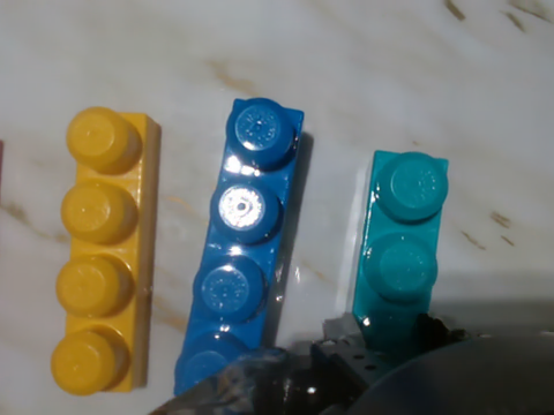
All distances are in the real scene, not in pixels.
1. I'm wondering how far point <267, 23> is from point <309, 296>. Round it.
14 centimetres
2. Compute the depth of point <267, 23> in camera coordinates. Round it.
27 centimetres
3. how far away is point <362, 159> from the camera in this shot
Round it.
26 centimetres
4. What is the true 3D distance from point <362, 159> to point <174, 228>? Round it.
10 centimetres
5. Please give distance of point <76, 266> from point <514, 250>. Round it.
20 centimetres
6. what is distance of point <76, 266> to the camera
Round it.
22 centimetres
